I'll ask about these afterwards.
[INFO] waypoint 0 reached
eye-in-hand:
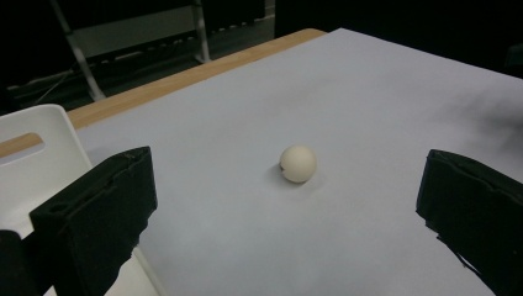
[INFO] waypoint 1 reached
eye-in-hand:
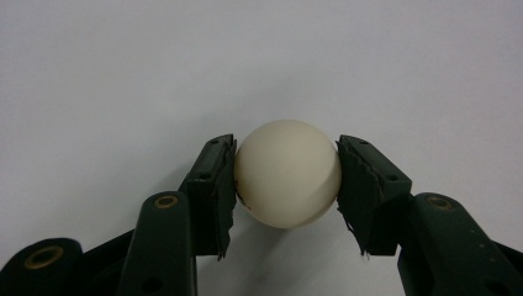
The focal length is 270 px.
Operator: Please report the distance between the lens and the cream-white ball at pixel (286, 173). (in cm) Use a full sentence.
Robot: In camera coordinates, the cream-white ball at pixel (286, 173) has a depth of 8 cm.
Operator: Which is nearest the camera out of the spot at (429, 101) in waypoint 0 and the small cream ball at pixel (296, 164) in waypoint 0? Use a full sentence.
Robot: Between the spot at (429, 101) in waypoint 0 and the small cream ball at pixel (296, 164) in waypoint 0, the lens is nearest to the small cream ball at pixel (296, 164) in waypoint 0.
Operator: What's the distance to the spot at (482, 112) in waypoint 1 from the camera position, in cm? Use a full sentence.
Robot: Measured from the camera, the spot at (482, 112) in waypoint 1 is 15 cm away.
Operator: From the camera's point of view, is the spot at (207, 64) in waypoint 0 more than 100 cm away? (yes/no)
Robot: No.
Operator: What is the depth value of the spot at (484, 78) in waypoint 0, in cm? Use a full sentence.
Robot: The picture puts the spot at (484, 78) in waypoint 0 at a depth of 47 cm.
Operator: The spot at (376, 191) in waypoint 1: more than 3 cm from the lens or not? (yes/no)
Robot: Yes.
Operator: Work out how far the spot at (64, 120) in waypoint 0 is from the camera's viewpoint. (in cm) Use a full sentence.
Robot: Looking through the camera, the spot at (64, 120) in waypoint 0 is about 23 cm away.
